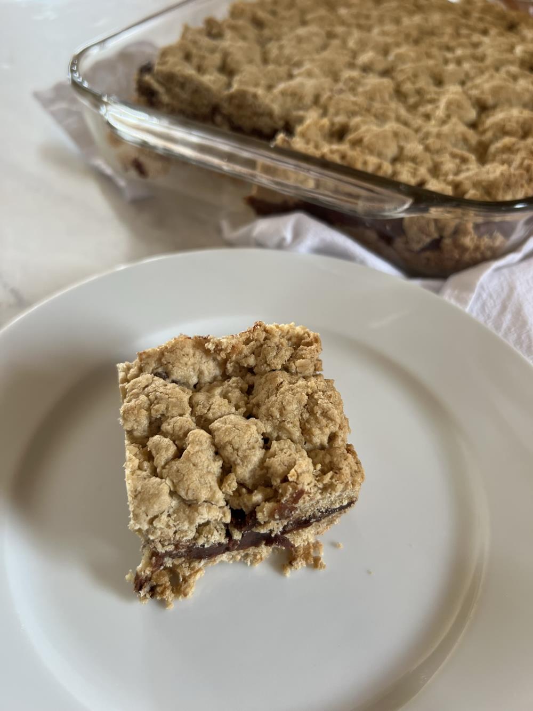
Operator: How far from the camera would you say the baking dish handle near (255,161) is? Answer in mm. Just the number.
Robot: 410
